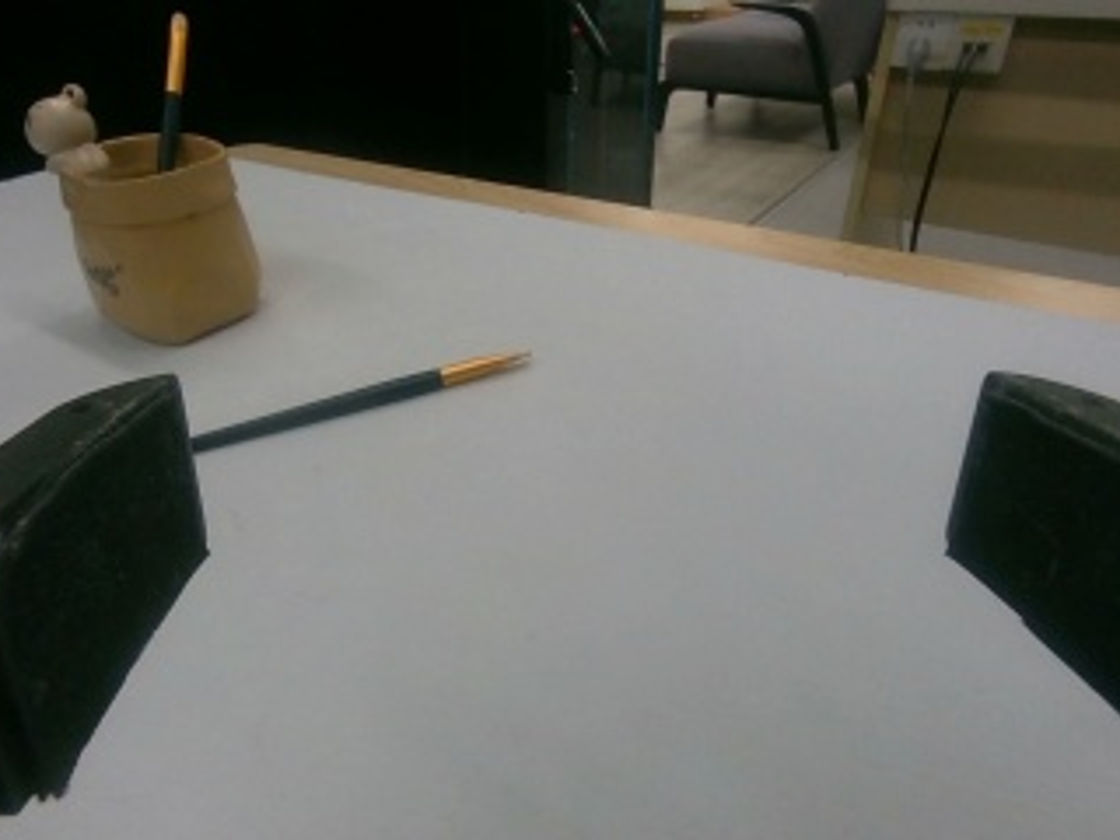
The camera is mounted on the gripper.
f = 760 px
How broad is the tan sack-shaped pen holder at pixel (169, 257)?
About 7.1 cm, judging by the image.

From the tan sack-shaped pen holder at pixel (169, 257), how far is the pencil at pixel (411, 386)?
Estimated: 12.5 cm.

